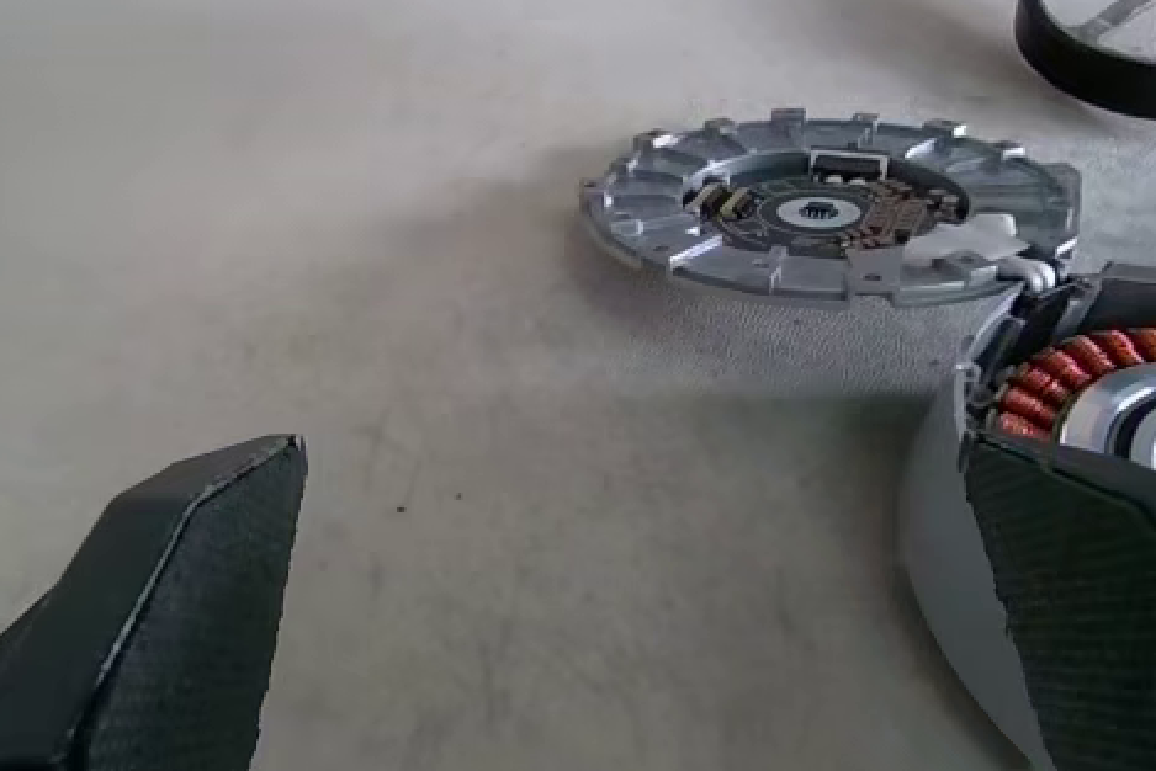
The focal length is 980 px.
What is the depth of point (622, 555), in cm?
14.2
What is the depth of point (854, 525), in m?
0.148
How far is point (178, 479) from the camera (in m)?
0.084
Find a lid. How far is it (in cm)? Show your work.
Location: (797, 208)
Edges: (585, 192), (1074, 225)
Span in pixels = √((1074 − 585)² + (225 − 192)²) = 490 px
True span ≈ 8.4 cm
Depth = focal length × true span ÷ span in pixels = 980 × 8.4 ÷ 490 = 16.8 cm
